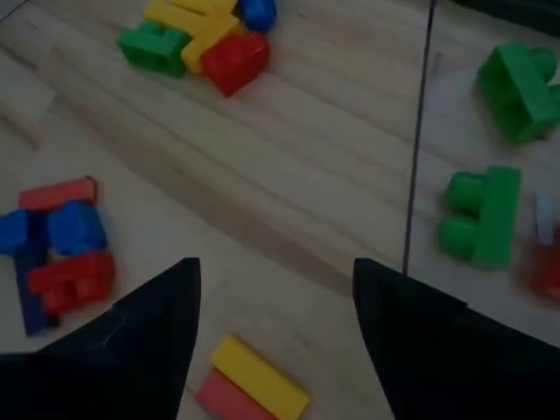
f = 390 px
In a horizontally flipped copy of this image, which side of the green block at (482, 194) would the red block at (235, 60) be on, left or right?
Right.
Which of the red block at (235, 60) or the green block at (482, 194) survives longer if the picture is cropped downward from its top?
The green block.
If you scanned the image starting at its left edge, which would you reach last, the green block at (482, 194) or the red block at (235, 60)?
The green block.
